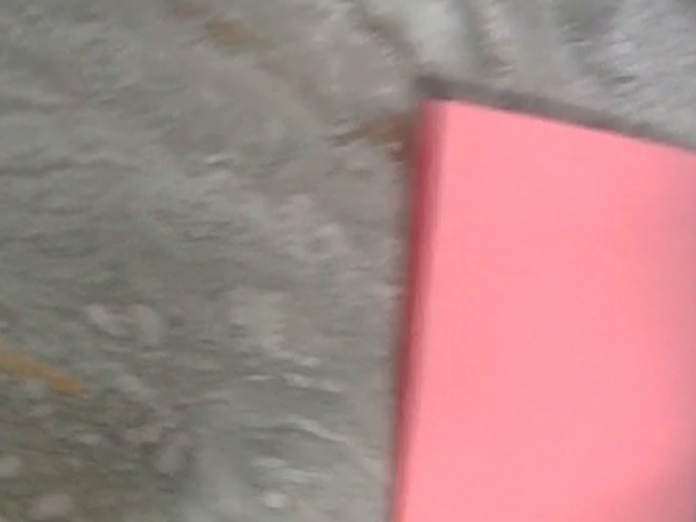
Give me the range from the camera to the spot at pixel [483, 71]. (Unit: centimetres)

Roughly 13.3 centimetres.

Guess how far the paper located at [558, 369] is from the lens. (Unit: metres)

Roughly 0.149 metres.

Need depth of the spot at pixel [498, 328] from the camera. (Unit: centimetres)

Roughly 13.8 centimetres.

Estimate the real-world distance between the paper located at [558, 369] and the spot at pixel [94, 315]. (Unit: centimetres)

Roughly 8.8 centimetres.

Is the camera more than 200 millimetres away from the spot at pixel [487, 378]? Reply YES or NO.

NO.

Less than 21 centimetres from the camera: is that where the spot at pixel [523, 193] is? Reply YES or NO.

YES.

